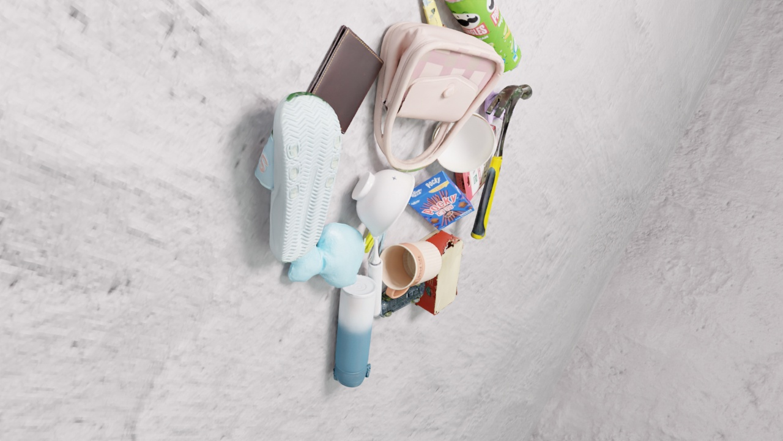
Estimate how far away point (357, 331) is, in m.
0.984
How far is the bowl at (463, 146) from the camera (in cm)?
102.9
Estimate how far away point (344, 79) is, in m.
0.776
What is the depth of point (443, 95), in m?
0.846
